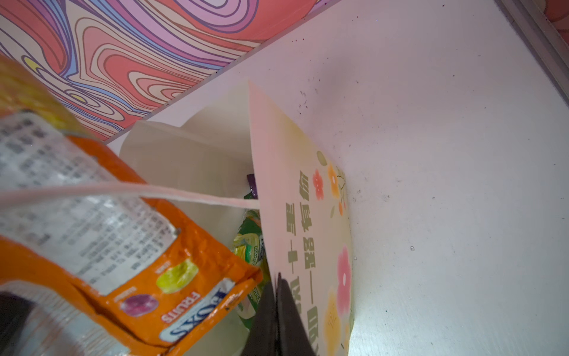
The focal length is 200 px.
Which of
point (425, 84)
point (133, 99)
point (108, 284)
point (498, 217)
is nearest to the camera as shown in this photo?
point (108, 284)

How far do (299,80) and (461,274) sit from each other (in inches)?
15.28

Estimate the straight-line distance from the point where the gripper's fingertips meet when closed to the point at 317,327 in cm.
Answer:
5.8

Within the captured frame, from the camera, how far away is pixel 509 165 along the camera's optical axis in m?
0.254

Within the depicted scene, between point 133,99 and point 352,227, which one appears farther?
point 133,99

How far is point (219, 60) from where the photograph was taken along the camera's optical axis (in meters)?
0.526

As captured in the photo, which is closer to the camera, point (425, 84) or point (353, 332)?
point (353, 332)

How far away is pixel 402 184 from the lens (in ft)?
0.979

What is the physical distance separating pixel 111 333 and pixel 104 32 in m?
0.567

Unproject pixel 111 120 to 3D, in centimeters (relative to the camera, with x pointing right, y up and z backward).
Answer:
(-52.9, 17.4, -65.5)

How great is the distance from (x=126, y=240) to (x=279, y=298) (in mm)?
66

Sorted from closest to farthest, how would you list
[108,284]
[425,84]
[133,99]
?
[108,284] < [425,84] < [133,99]

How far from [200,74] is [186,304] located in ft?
1.921

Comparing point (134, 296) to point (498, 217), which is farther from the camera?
point (498, 217)

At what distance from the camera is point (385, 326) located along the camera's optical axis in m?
0.275

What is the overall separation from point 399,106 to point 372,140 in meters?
0.064

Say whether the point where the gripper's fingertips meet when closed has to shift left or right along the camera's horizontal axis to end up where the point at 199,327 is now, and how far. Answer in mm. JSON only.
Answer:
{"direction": "left", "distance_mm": 35}

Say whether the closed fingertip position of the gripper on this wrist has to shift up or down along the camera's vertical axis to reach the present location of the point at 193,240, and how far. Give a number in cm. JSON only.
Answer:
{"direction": "up", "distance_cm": 2.3}

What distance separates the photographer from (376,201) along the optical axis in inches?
12.16

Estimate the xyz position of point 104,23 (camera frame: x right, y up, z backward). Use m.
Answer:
(-0.349, 0.299, -0.413)

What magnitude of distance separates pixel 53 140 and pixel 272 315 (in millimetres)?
98

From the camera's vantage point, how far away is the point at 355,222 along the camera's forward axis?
1.035 feet

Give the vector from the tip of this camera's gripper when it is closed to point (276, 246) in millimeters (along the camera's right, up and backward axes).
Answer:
(3, 19, -3)

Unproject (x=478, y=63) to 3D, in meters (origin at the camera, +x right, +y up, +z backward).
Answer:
(0.298, 0.155, -0.288)

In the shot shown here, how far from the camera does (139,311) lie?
9.0 centimetres

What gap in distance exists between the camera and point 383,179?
12.25 inches

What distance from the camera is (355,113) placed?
0.350m
